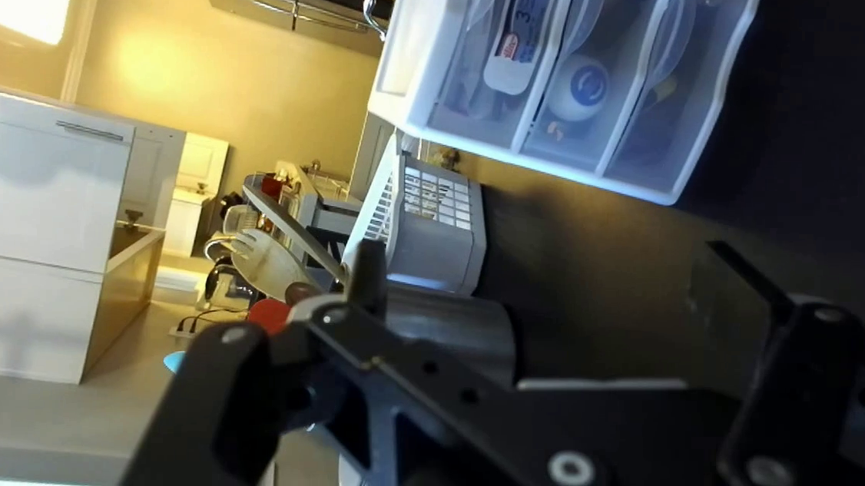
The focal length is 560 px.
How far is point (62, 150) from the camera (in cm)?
148.1
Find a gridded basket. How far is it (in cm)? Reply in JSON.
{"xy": [421, 214], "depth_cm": 60.9}
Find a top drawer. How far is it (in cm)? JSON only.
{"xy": [35, 157], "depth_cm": 146.8}
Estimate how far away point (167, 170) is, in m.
2.366
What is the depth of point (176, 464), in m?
0.078
